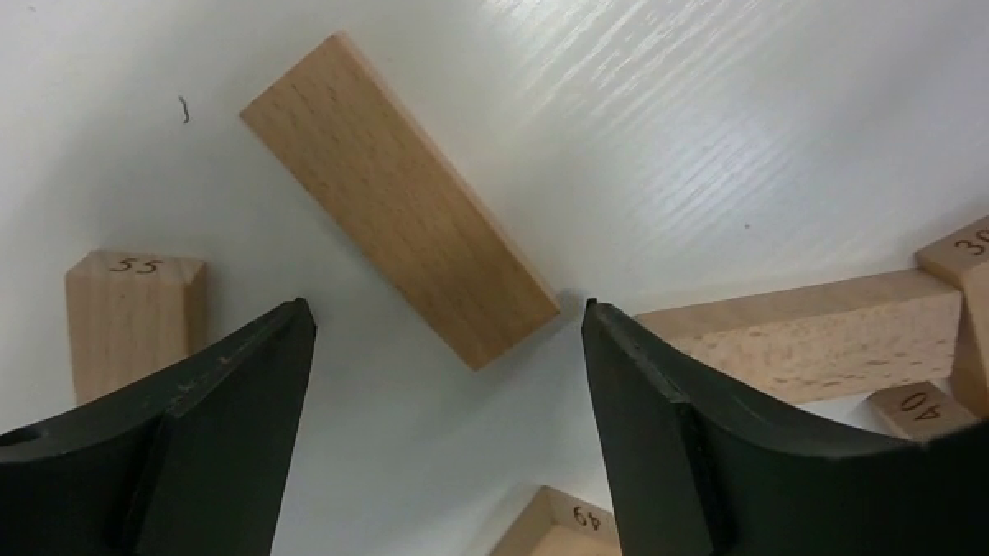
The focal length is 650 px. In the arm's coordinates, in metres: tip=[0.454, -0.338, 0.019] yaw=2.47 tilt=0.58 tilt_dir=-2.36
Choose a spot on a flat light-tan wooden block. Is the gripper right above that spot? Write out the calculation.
Flat light-tan wooden block: at (399, 219)
Spot straight below the gripper: (444, 316)
Gap right in the image ≈ -0.009 m
Gap up in the image ≈ 0.025 m
Image right, in the arm's axes = (cos(yaw), sin(yaw)) = (cos(2.47), sin(2.47)) = (-0.783, 0.622)
Image up, in the arm's axes = (-sin(yaw), cos(yaw)) = (-0.622, -0.783)
Move = gap right × image right + gap up × image up = -0.009 × (-0.783, 0.622) + 0.025 × (-0.622, -0.783) = (-0.009, -0.025) m
Target = tip + move = (0.454, -0.338) + (-0.009, -0.025) = (0.445, -0.363) m
Length of the move = √((-0.009)² + (-0.025)²) = 0.027 m
Lined up (within 0.02 m)? 0.027 ≥ 0.02, so no
